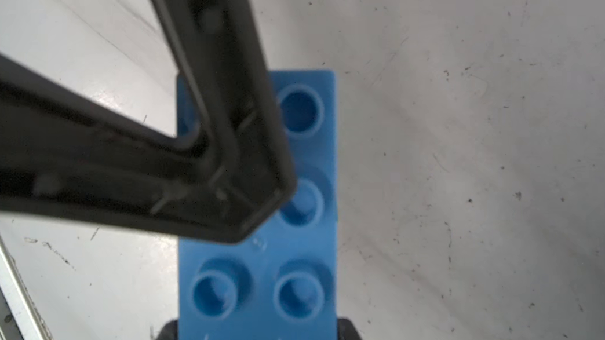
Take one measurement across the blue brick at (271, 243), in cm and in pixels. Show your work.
Actual span ≈ 3.1 cm
Opposite edges: (179, 243), (335, 243)
Span in pixels = 335 - 179 = 156 px
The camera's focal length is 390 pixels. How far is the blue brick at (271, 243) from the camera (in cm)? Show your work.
Distance from the camera = focal length * actual span / span in pixels = 390 * 3.1 / 156 = 7.8 cm
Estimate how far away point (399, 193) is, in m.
0.172
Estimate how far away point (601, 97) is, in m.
0.167
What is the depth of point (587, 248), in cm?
16.7
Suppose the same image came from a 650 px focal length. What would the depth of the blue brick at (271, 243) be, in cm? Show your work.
Distance from the camera = focal length * actual span / span in pixels = 650 * 3.1 / 156 = 12.9 cm
